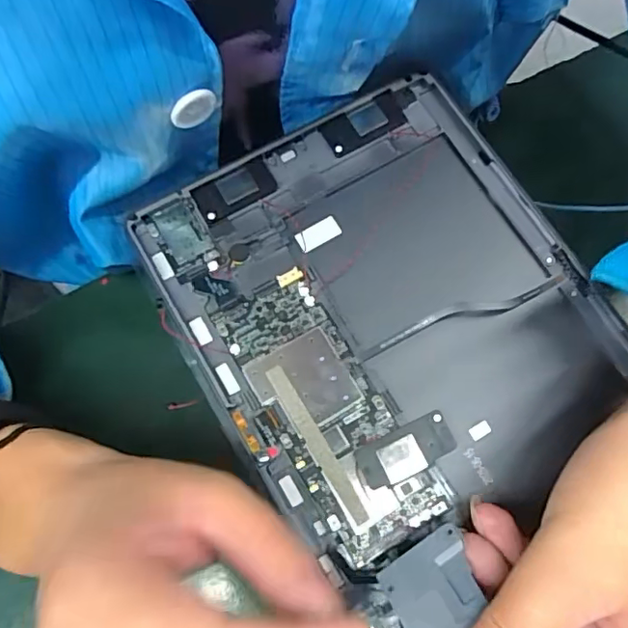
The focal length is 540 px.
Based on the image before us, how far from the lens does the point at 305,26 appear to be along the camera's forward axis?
20.2 centimetres

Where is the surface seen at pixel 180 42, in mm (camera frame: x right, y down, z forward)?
(-46, -96, 209)

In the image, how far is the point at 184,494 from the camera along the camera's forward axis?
0.574 feet

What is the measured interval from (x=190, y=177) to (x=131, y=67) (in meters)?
0.081

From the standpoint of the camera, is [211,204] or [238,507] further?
[211,204]

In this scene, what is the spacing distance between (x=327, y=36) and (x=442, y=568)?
0.617ft

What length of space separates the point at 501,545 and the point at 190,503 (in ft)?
0.332

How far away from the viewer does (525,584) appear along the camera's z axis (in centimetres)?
13.4

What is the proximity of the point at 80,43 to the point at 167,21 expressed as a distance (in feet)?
0.096

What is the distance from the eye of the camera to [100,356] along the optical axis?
1.087 ft

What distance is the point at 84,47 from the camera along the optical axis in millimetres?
194

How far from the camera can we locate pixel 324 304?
246mm

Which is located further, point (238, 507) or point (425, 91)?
point (425, 91)

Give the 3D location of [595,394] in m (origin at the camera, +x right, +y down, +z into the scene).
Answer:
(0.124, 0.036, 0.225)

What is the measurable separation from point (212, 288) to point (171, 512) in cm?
10.7

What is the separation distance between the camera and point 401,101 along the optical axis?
0.276 meters

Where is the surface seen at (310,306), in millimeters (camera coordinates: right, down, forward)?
(-1, -3, 246)

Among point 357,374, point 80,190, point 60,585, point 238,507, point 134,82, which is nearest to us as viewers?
point 60,585

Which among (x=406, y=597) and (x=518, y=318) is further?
(x=518, y=318)

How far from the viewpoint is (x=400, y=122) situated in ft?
0.894

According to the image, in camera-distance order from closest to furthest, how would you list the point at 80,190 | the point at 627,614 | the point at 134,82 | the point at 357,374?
1. the point at 627,614
2. the point at 134,82
3. the point at 357,374
4. the point at 80,190

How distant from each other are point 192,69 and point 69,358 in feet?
0.613

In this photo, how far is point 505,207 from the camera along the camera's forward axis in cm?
25.2
